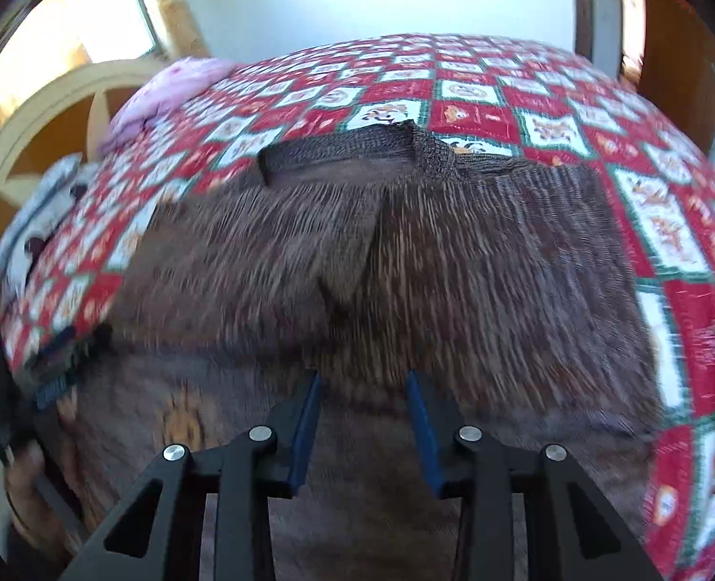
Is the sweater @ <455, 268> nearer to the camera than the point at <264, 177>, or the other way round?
The sweater @ <455, 268>.
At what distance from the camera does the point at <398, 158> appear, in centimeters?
20.7 cm.
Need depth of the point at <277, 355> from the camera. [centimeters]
14.1 cm.
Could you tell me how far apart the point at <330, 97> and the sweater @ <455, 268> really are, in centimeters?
35.3 cm.
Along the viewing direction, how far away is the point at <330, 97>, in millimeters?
356 mm.
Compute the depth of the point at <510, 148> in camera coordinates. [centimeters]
21.9 cm.
